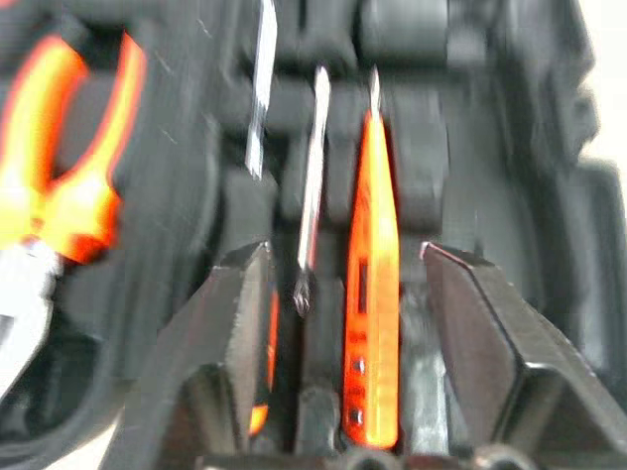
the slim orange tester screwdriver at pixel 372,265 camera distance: 11.4 cm.
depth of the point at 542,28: 15.0 cm.
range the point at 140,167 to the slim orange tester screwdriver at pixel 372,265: 8.1 cm.
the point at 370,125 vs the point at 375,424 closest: The point at 375,424.
